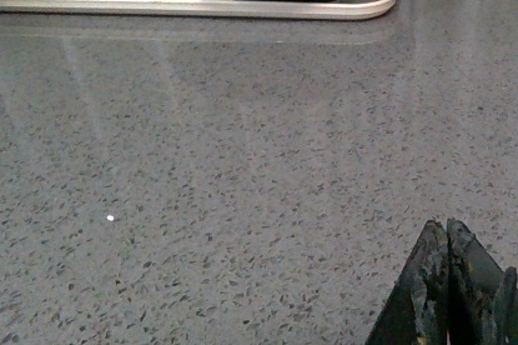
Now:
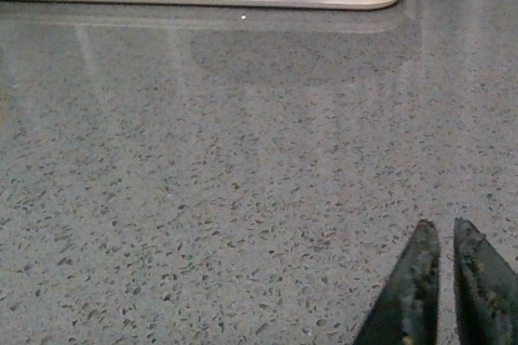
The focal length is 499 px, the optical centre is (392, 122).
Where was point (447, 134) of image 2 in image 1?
[442, 169]
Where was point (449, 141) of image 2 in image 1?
[445, 178]
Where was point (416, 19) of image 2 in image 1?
[409, 30]
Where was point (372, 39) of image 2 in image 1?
[362, 54]
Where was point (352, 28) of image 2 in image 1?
[341, 41]
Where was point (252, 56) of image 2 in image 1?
[234, 76]
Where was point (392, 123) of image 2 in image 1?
[383, 156]
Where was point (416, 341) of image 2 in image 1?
on the gripper
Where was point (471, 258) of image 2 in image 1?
on the gripper
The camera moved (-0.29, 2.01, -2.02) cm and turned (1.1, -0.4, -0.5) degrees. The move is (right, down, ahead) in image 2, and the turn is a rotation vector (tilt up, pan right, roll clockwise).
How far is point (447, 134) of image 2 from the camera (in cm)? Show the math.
In image 1: (442, 169)
Lens distortion: small
With the camera's turn undone = (442, 169) rotated by (-1.1, 0.4, 0.5) degrees = (445, 179)
Parallax in y = 179 − 134 = 45 px
Pixels from centre = 179 − 122 = 57 px
Depth = (focal length × move down − pixels from centre × move ahead) ÷ parallax = (499 × 2.01 − 57 × (-2.02)) ÷ 45 = (1002.99 − (-115.14)) ÷ 45 = 1118.13 ÷ 45 = 24.8 cm
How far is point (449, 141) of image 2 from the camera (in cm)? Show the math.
In image 1: (445, 178)
Lens distortion: small
With the camera's turn undone = (445, 178) rotated by (-1.1, 0.4, 0.5) degrees = (448, 188)
Parallax in y = 188 − 141 = 47 px
Pixels from centre = 188 − 122 = 66 px
Depth = (focal length × move down − pixels from centre × move ahead) ÷ parallax = (499 × 2.01 − 66 × (-2.02)) ÷ 47 = (1002.99 − (-133.32)) ÷ 47 = 1136.31 ÷ 47 = 24.2 cm
